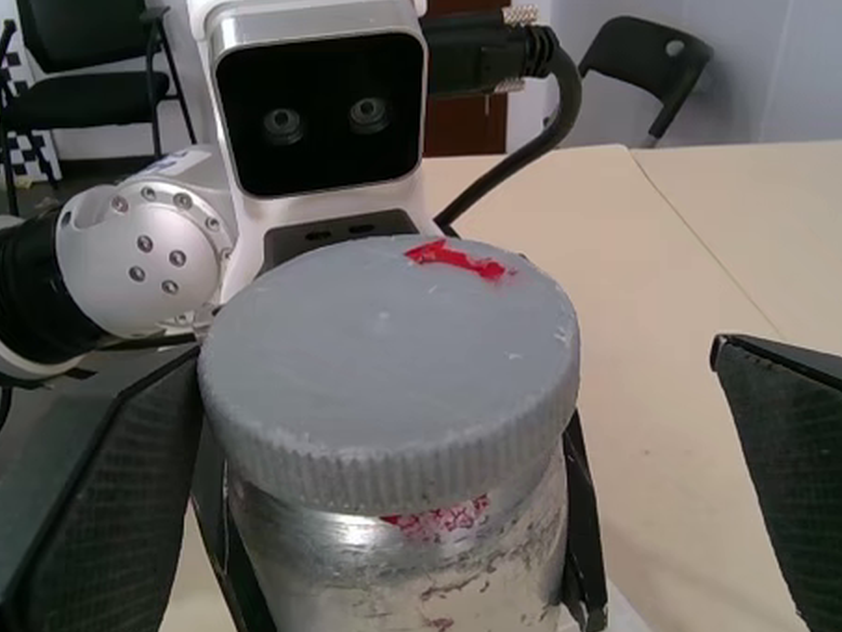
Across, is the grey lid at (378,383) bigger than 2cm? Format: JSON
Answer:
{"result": true}
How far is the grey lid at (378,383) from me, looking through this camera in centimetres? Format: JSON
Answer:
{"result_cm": 8.3}
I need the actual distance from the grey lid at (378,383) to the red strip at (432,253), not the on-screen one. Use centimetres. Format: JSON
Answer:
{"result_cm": 3.0}
